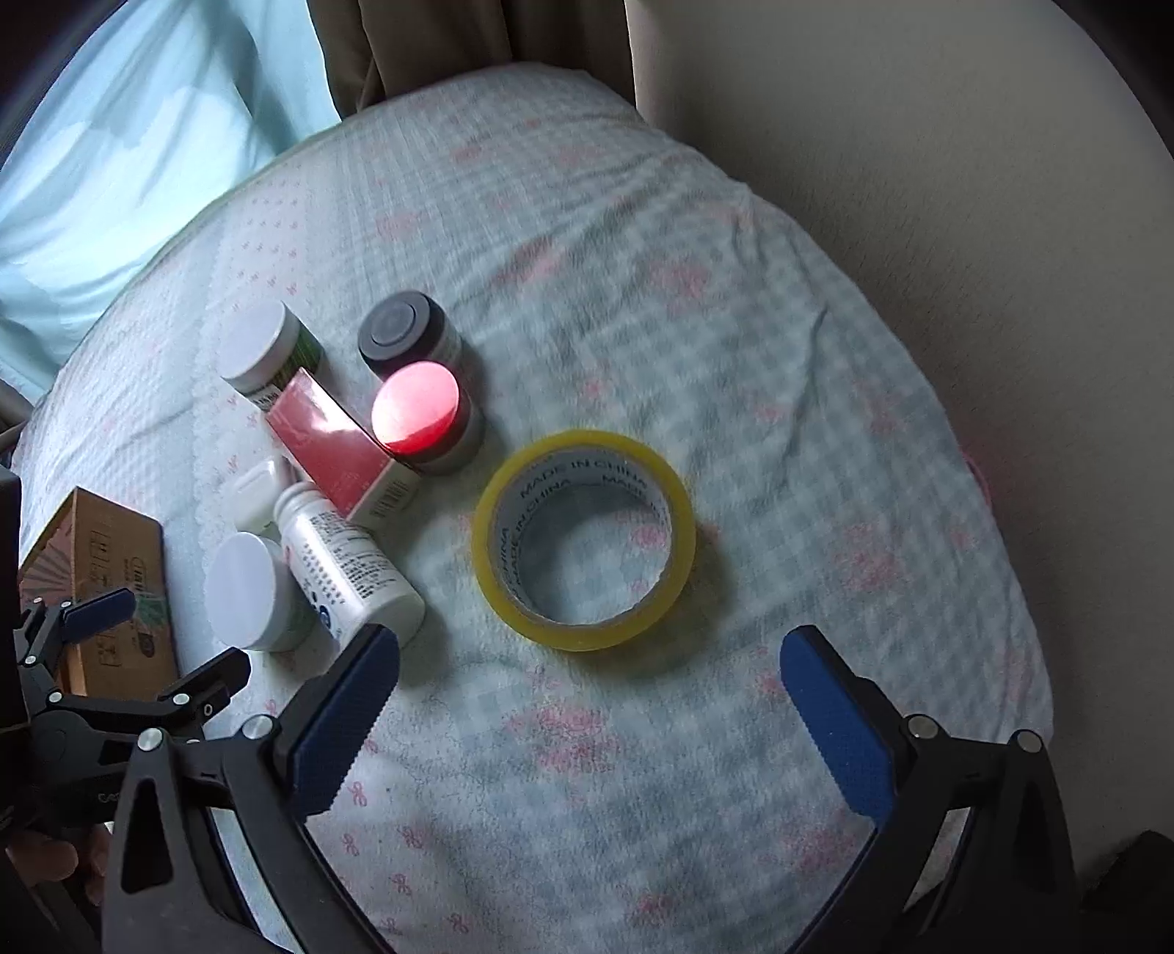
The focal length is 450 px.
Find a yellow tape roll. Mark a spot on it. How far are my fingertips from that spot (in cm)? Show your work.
Where the fingertips would meet: pixel (591, 626), depth ≈ 12.9 cm
Yellow tape roll: pixel (593, 459), depth ≈ 20.6 cm
Ahead = object depth - fingertip depth = 20.6 - 12.9 = 7.7 cm
Right of the fingertips ≈ 0.2 cm
Down from the fingertips ≈ -5.6 cm
Distance = √(ahead² + right² + down²) = √(7.7² + 0.2² + (-5.6)²) = 9.5 cm
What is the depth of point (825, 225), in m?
0.394
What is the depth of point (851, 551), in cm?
20.9
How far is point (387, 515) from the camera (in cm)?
22.9
